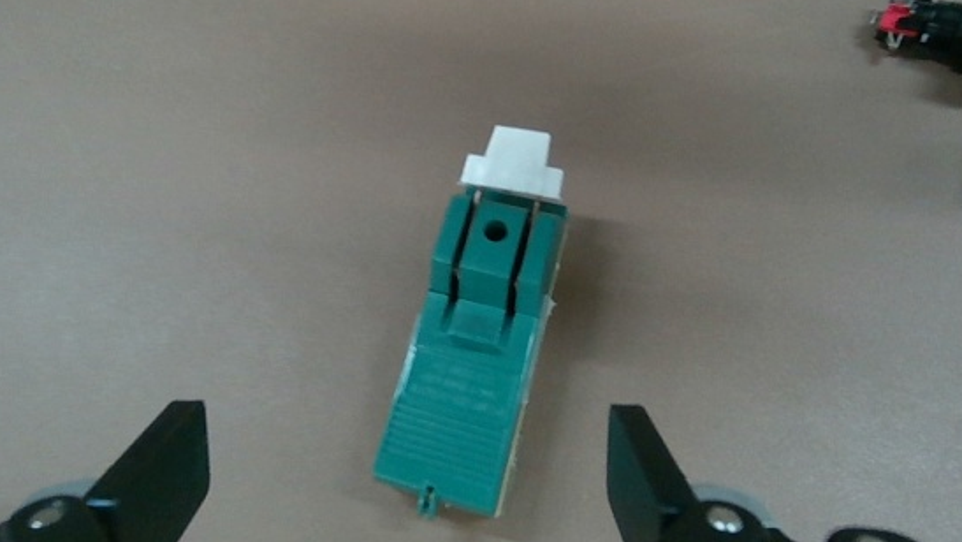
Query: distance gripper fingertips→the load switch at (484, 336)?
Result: Close to 0.082 metres.
